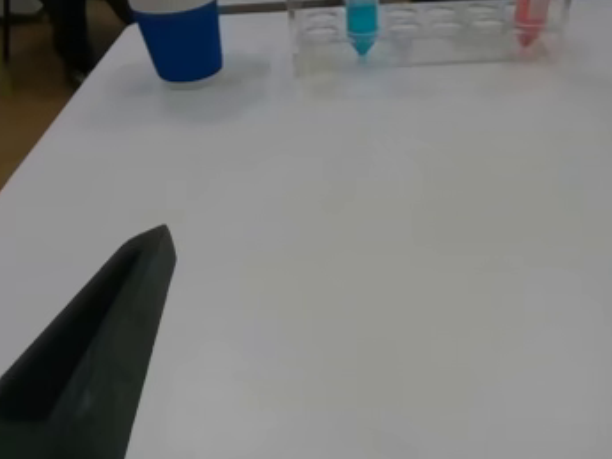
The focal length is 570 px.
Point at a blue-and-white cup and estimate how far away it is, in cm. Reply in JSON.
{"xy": [185, 22], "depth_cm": 45.8}
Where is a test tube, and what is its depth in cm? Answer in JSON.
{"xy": [362, 16], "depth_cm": 48.5}
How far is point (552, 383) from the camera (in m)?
0.261
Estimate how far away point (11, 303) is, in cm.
31.6
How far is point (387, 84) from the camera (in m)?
0.491
